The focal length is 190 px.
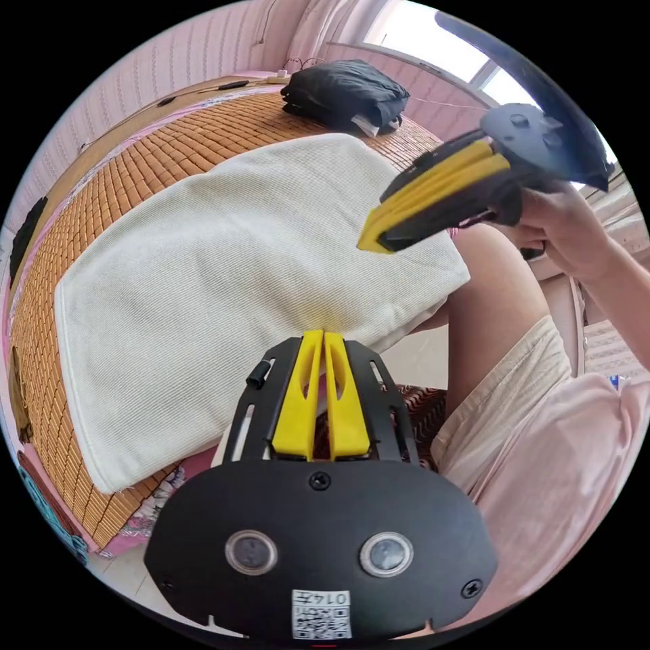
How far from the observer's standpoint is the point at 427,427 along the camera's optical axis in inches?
11.24

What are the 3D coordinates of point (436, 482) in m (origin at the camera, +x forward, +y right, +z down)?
(0.043, 0.035, 0.047)

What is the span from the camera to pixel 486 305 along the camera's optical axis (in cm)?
21.4

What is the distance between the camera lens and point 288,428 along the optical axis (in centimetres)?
6.6

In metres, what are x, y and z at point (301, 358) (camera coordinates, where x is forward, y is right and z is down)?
(0.099, -0.013, 0.014)

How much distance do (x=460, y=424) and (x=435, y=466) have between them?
0.277 ft

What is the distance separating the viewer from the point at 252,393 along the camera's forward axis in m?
0.077

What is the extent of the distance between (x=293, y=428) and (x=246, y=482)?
27mm

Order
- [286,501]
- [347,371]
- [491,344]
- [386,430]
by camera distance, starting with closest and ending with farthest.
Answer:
[286,501]
[386,430]
[347,371]
[491,344]

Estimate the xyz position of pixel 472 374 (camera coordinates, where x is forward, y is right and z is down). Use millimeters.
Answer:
(211, 197, 58)

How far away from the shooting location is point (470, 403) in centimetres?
19.3

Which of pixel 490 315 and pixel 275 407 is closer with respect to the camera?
pixel 275 407

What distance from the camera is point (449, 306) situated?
0.283 m

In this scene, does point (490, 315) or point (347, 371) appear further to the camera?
point (490, 315)

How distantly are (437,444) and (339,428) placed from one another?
9.98 inches

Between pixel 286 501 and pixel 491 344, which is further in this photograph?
pixel 491 344

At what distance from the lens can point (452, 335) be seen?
271 millimetres

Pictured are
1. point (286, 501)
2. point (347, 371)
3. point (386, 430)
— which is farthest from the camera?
point (347, 371)

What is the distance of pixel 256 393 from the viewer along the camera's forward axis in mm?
78

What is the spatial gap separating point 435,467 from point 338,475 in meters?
0.284

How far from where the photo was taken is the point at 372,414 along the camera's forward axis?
72 mm

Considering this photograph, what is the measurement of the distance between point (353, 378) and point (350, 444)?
3.3cm

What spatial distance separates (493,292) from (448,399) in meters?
0.174
